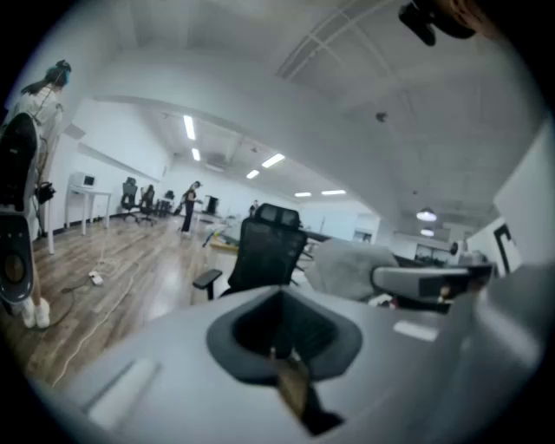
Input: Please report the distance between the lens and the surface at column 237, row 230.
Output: Looks like 116.2 centimetres.
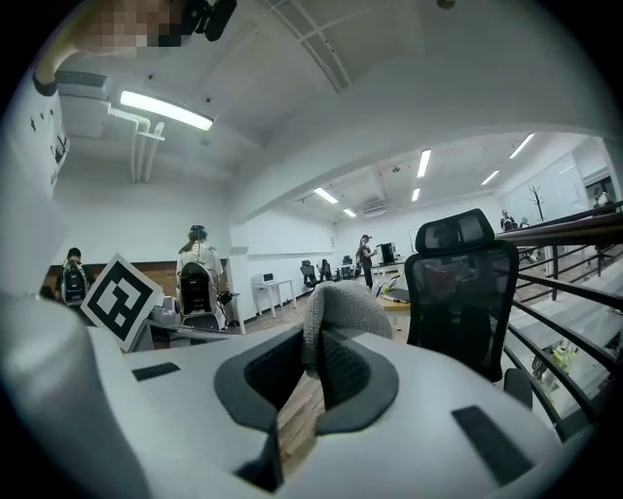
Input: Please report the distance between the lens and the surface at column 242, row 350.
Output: Looks like 6.1 centimetres.
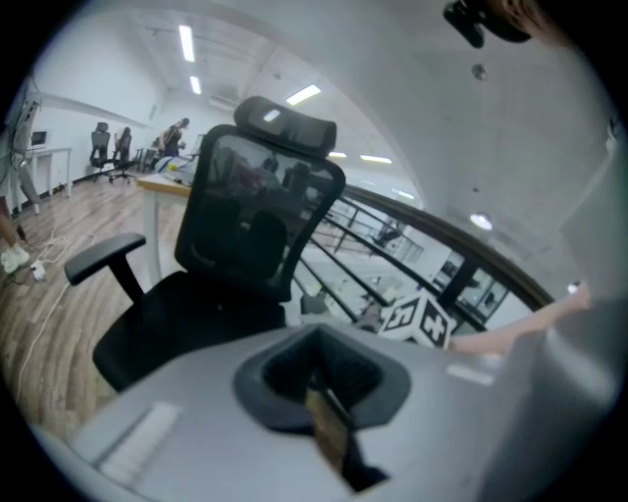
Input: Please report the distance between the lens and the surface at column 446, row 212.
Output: Looks like 426.4 centimetres.
